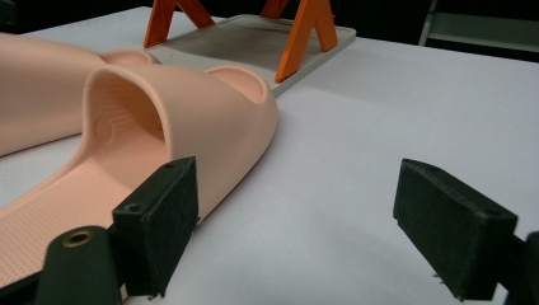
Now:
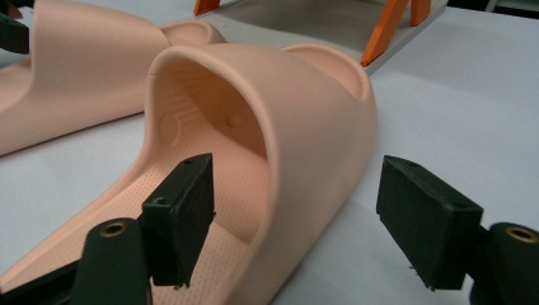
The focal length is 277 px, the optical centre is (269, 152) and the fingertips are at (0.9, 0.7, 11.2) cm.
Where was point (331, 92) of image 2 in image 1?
[227, 96]
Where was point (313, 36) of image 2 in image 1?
[242, 61]
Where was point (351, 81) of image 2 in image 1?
[253, 91]
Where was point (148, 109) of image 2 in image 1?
[84, 114]
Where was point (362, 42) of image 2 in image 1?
[277, 64]
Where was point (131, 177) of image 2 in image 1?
[70, 166]
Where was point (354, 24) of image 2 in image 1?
[277, 52]
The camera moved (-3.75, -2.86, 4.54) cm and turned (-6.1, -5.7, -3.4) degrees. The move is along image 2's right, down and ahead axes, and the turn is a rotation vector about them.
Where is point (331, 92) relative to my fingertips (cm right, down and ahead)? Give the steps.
In image 1: (227, 96)
Lens distortion: small
Corrected for the turn = (227, 96) rotated by (6.1, 5.7, 3.4) degrees = (258, 64)
Shift in x = 258 - 331 = -73 px
Pixels from centre = 258 - 269 = -11 px
Depth = (focal length * move right - pixels from centre * move ahead) / shift = (277 * (-3.75) - (-11) * 4.54) / (-73) = (-1038.75 - (-49.94)) / (-73) = -988.81 / (-73) = 13.5 cm
Right of the camera = (x - centre x) * depth / focal length = (331 - 269) * 13.5 / 277 = 3.0 cm
Down from the camera = (y - centre y) * depth / focal length = (92 - 152) * 13.5 / 277 = -2.9 cm
From the fingertips = (right, down, depth) - fingertips = (3.0, -2.9, 13.5) - (0.9, 0.7, 11.2) = (2.1, -3.6, 2.3) cm
Between the fingers? no
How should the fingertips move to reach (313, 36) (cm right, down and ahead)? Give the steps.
In image 1: (242, 61)
Lens distortion: small
Corrected for the turn = (242, 61) rotated by (6.1, 5.7, 3.4) degrees = (276, 27)
Shift in x = 276 - 313 = -37 px
Pixels from centre = 276 - 269 = 7 px
Depth = (focal length * move right - pixels from centre * move ahead) / shift = (277 * (-3.75) - 7 * 4.54) / (-37) = (-1038.75 - 31.78) / (-37) = -1070.53 / (-37) = 28.9 cm
Right of the camera = (x - centre x) * depth / focal length = (313 - 269) * 28.9 / 277 = 4.6 cm
Down from the camera = (y - centre y) * depth / focal length = (36 - 152) * 28.9 / 277 = -12.1 cm
From the fingertips = (right, down, depth) - fingertips = (4.6, -12.1, 28.9) - (0.9, 0.7, 11.2) = (3.7, -12.8, 17.7) cm
Between the fingers? no
